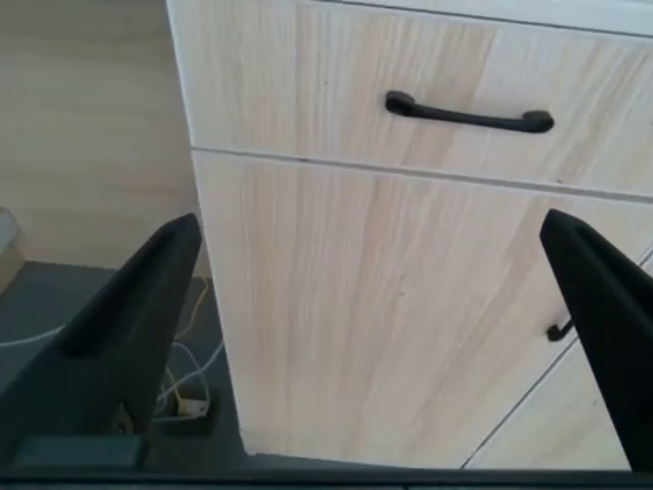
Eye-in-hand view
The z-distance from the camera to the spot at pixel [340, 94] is 343 millimeters.
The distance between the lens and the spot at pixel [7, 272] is 1264 millimeters.
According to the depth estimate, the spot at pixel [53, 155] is 1063 millimeters from the camera.
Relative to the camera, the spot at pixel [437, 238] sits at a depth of 462 millimeters.
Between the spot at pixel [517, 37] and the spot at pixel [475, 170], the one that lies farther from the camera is the spot at pixel [475, 170].
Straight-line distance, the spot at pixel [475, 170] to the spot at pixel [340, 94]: 142 millimeters.
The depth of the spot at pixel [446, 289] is 528 millimeters.
